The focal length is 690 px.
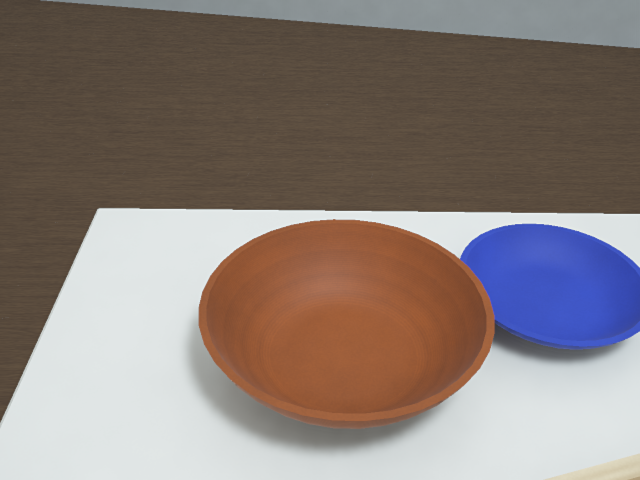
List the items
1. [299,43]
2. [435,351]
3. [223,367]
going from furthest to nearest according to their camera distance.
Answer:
[299,43] > [435,351] > [223,367]

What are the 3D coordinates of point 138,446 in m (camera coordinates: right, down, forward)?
(-0.066, 0.075, 0.249)

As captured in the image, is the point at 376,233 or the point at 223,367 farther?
the point at 376,233

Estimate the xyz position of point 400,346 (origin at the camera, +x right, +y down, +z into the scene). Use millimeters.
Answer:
(33, 44, 286)

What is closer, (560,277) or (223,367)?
(223,367)

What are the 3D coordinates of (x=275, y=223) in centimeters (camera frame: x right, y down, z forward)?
(-2.3, -0.9, 36.2)

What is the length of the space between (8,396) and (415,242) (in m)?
0.955

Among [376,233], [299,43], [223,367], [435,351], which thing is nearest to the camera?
[223,367]

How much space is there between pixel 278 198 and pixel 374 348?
1.249 metres

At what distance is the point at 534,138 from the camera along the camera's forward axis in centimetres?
176.3

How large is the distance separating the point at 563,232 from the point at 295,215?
13.6cm

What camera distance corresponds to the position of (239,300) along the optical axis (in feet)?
0.938

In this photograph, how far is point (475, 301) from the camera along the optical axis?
27.3 cm

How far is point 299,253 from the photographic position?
307mm

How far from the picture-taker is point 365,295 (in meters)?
0.307

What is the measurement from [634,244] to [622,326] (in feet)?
0.259

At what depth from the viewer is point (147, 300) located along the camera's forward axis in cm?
31.2

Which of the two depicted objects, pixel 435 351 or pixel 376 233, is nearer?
pixel 435 351

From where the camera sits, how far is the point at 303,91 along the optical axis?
1.969 meters

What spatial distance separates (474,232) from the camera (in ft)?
1.176

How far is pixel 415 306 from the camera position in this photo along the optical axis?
0.297 m

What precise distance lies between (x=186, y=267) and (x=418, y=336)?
0.117 metres

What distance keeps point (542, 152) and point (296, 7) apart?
1.125m
